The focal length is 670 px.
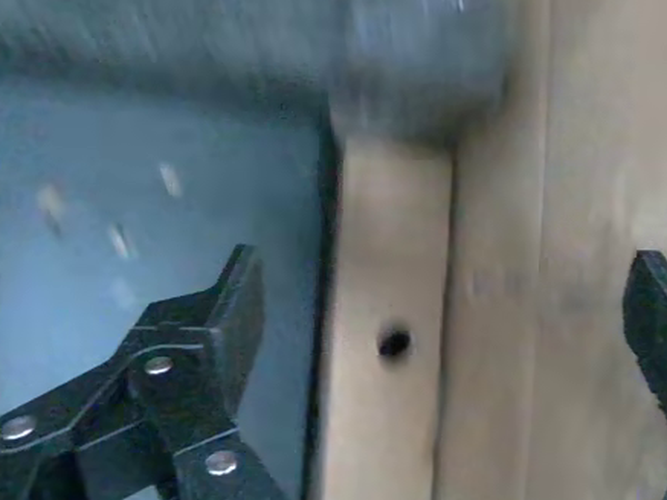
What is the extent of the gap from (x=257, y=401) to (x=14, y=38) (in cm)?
18.6

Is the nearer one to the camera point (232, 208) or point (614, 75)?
point (614, 75)

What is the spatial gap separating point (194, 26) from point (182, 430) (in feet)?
0.56

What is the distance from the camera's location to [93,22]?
0.23 m

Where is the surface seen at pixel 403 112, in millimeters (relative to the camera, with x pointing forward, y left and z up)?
(272, -29, 57)

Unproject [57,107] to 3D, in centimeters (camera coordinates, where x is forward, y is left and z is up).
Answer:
(30.2, 11.9, 6.2)

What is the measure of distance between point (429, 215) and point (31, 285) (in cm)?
18.2

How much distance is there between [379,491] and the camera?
318mm

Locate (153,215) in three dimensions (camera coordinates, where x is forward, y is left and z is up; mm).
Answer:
(316, 81, 16)

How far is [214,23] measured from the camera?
23.2cm

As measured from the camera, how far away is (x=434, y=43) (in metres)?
0.23

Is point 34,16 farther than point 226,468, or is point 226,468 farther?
point 34,16

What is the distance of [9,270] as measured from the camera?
0.31 m

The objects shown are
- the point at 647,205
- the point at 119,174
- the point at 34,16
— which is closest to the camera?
the point at 647,205

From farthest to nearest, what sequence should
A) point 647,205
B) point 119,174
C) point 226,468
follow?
point 119,174 > point 647,205 > point 226,468

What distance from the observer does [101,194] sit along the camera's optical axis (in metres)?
0.31

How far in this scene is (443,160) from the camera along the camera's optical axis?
309 millimetres

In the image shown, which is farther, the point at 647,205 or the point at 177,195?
the point at 177,195

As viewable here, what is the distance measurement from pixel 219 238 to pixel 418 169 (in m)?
0.10

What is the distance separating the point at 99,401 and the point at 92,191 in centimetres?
22.1

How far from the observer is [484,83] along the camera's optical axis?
0.24 metres

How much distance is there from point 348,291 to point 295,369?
0.165 feet

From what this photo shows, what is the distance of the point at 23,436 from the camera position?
3.86 inches
